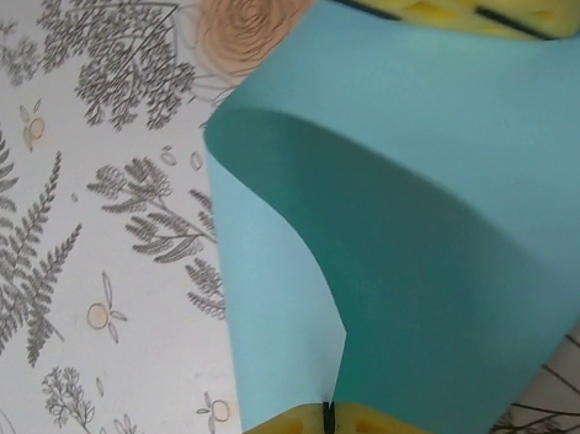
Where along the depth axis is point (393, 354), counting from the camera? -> That's 0.110 metres.
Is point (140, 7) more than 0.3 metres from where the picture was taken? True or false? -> False
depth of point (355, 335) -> Looks like 0.115 metres.
